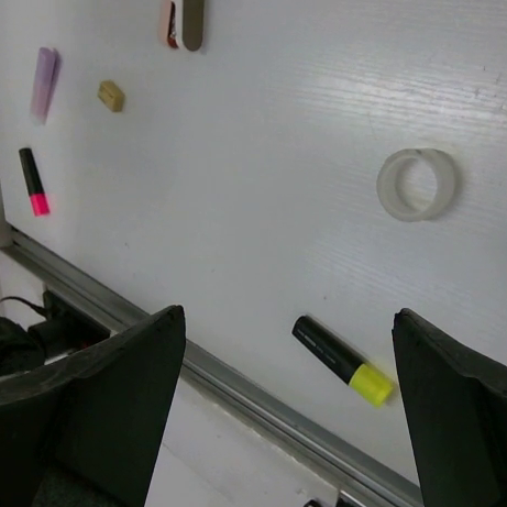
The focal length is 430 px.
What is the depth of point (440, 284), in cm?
32.2
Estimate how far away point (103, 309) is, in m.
0.654
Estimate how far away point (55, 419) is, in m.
0.074
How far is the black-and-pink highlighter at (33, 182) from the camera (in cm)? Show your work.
Actual size: about 10.4 cm
Opposite edges: (24, 149), (42, 215)
Size in the image = sqrt((42 - 24)^2 + (215 - 149)^2) = 68 px
Depth = focal length * actual size / size in the image = 430 * 10.4 / 68 = 65.8 cm
